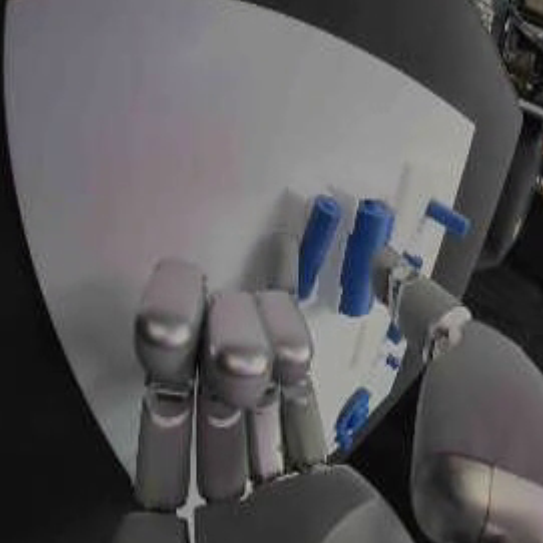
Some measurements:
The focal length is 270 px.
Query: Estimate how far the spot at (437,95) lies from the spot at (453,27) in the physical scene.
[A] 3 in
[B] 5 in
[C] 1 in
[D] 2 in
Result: D
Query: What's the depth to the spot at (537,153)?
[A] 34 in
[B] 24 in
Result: A
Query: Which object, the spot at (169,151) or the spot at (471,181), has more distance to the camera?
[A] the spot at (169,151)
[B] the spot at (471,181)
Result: B
